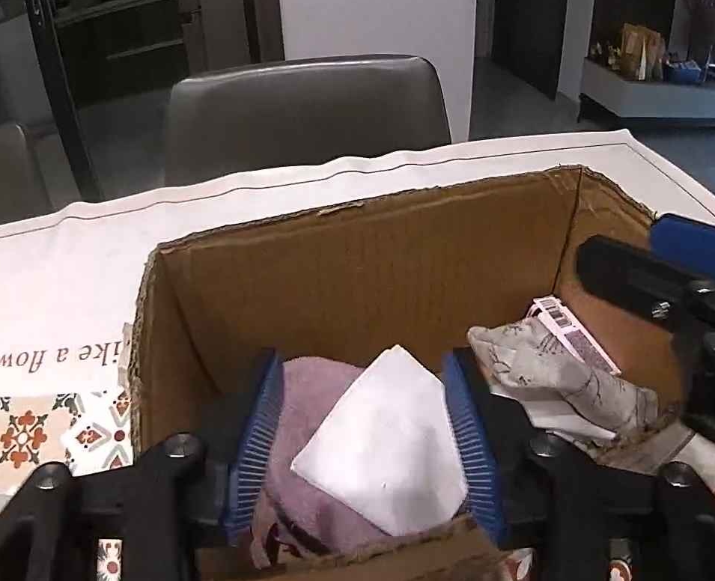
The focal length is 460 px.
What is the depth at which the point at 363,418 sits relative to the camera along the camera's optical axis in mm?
197

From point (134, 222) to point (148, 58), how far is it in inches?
110.57

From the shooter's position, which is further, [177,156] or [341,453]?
[177,156]

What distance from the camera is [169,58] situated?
2.606 m

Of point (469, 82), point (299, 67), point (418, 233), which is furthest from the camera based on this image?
point (469, 82)

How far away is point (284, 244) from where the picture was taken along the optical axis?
205mm

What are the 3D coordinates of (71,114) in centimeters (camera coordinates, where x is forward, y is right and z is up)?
(120.6, -93.6, 54.4)

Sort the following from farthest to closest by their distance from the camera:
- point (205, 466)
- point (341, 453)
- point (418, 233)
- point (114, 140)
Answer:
point (114, 140) → point (418, 233) → point (341, 453) → point (205, 466)

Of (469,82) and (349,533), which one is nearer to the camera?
(349,533)

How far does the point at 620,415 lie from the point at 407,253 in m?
0.127

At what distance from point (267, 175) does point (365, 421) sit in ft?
1.290

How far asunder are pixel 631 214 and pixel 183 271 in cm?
21.9

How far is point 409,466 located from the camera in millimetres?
187

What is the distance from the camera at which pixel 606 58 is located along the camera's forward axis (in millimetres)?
1929

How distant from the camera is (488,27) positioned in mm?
2996

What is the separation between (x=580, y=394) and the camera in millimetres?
157

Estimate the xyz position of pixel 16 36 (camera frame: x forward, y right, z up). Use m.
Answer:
(2.023, -2.234, 1.562)

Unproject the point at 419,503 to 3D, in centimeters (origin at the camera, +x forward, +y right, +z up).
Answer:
(17.4, 2.5, -8.8)

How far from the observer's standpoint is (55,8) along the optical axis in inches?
91.37

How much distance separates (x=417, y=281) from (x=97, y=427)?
24.8 cm

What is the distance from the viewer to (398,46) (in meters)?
1.209

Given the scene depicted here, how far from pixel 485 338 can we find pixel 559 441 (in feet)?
0.366
